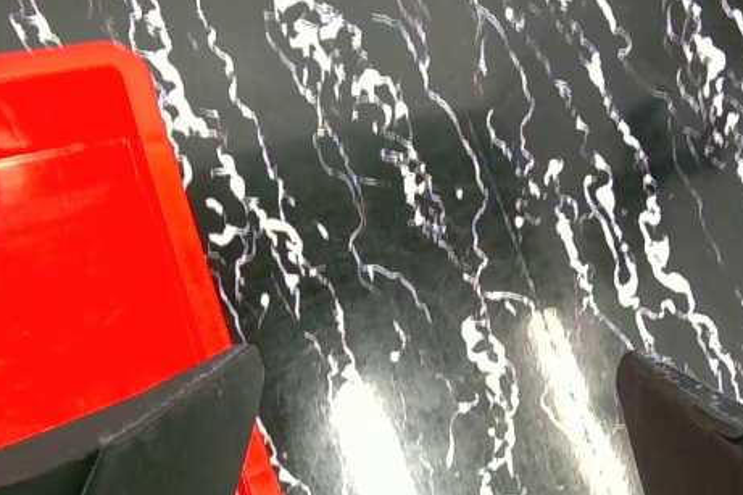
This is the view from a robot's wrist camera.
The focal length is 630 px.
gripper has to go left to reach the red tray at <74, 300>? Yes or no?
yes
Is the red tray at <74, 300> beyond where the jaws end up after a 30 centimetres advance along their pointing direction? Yes or no?
no
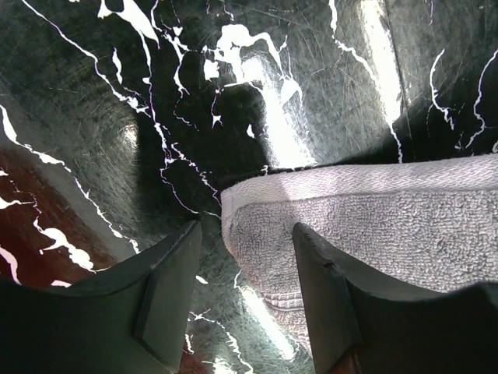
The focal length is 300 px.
gripper has to go left to reach the grey towel at <417, 221>? Yes or no?
no
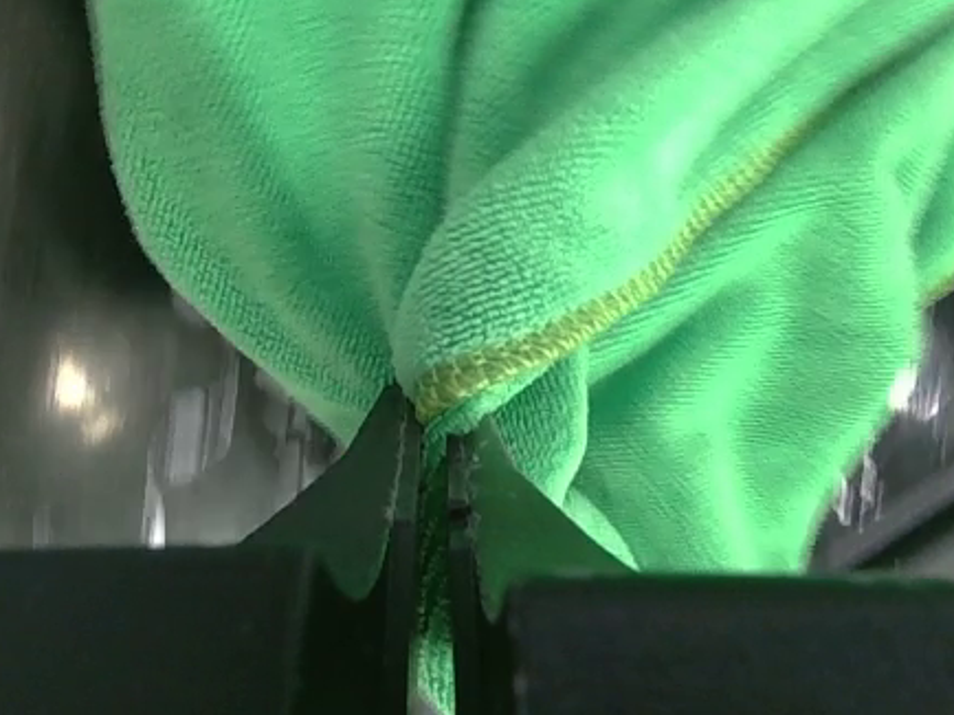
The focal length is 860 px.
gripper has to go left to reach the bright green towel at <693, 82>? Yes or no?
no
